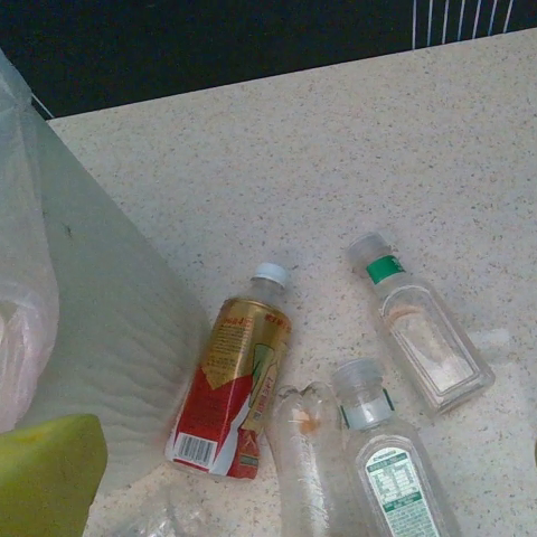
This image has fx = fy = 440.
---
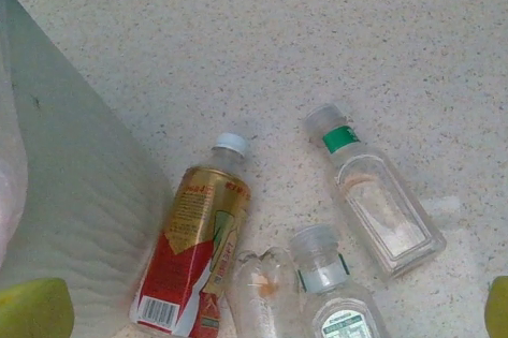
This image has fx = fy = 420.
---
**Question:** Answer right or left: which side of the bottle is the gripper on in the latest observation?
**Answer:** Left.

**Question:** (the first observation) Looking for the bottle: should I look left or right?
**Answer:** Right.

